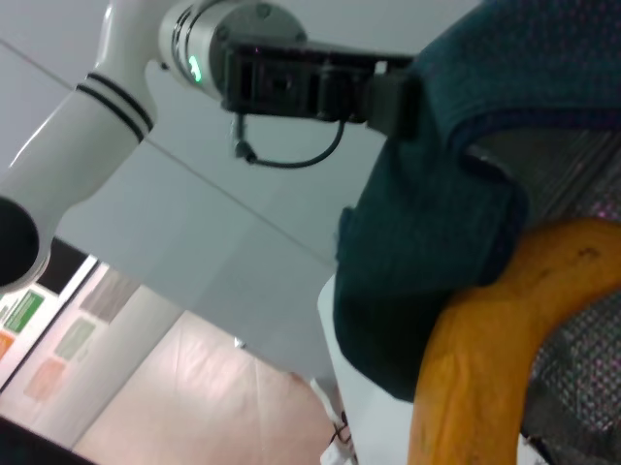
### Distance of point (170,436) from camera < 400 cm? Yes or no?
Yes.

### How far is point (253,418) from where the picture was taken?
Approximately 219 cm.

### Which is nearer to us in this shot, point (171,108) or point (245,387)?
Point (171,108) is closest.

### How far is point (269,412) from where the picture was taken?
Point (269,412) sits about 212 cm away.

### Distance between point (313,399) and point (171,108) please
Estimated: 112 cm.

### Report the depth value at point (330,253).
Maybe 146 cm.

### how far apart point (269,412) and point (245,387)
Just about 29 cm.

